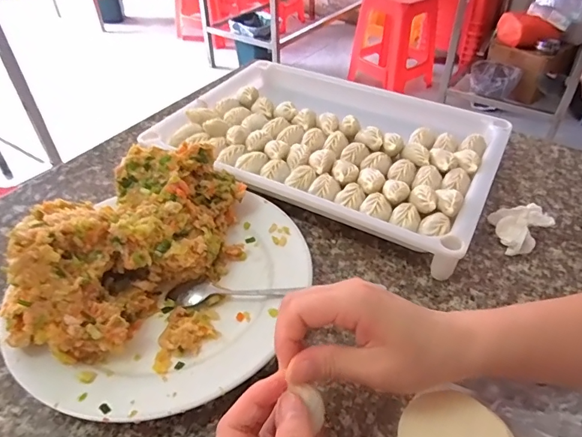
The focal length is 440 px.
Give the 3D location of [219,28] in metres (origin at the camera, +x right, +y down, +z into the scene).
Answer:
(-0.386, -1.035, 2.412)

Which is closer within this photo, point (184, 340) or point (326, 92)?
point (184, 340)

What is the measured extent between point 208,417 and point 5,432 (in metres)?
0.140

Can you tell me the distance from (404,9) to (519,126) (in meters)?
0.759

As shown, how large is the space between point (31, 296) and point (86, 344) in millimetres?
50

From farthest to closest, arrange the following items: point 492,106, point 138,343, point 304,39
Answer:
point 304,39 → point 492,106 → point 138,343

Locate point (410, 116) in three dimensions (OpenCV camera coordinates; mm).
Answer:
(164, -139, 586)

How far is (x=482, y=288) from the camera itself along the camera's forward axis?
1.301 feet

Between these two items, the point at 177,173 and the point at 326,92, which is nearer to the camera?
the point at 177,173

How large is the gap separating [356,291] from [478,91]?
2.084 m

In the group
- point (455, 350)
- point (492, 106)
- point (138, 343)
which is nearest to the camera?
point (455, 350)

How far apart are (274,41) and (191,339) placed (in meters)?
2.083

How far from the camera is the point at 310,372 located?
250 millimetres

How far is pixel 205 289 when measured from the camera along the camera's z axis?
37.8cm

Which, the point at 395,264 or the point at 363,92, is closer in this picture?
the point at 395,264

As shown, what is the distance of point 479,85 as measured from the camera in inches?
80.82

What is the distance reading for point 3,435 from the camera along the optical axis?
31.6 centimetres

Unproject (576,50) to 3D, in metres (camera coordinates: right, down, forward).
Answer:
(1.411, -0.832, 2.076)

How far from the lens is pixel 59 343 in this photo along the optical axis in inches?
12.59

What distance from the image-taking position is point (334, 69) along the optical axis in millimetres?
2529

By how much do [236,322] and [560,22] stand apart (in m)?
2.428

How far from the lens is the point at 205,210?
425mm

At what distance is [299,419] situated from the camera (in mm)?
233
